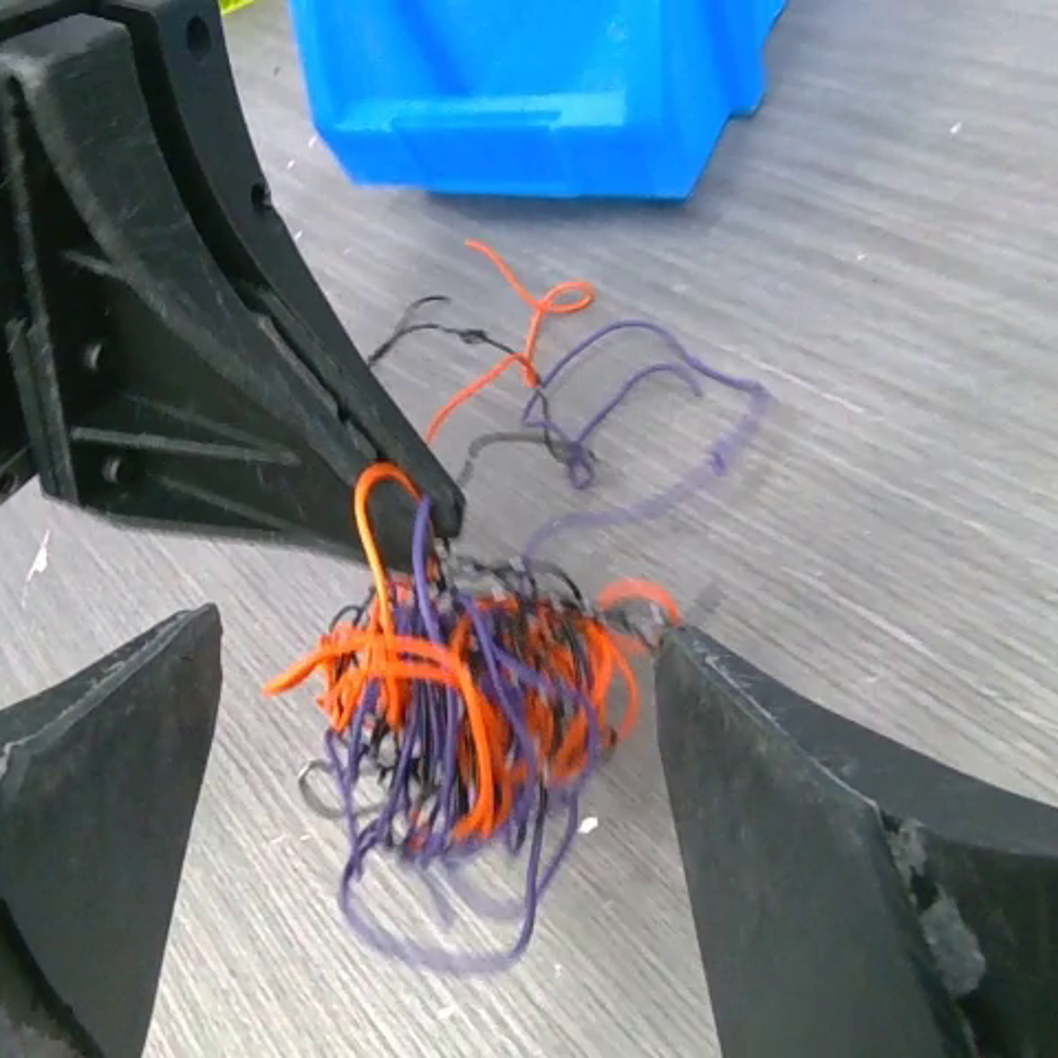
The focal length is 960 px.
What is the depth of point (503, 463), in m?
0.330
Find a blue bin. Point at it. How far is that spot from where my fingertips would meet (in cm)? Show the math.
Where the fingertips would meet: pixel (433, 640), depth ≈ 14.9 cm
Blue bin: pixel (424, 67), depth ≈ 39.9 cm
Ahead = object depth - fingertip depth = 39.9 - 14.9 = 25.0 cm
Right of the fingertips ≈ -0.9 cm
Down from the fingertips ≈ -21.2 cm
Distance = √(ahead² + right² + down²) = √(25.0² + (-0.9)² + (-21.2)²) = 32.8 cm
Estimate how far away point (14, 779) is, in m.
0.083
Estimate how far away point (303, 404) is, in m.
0.187
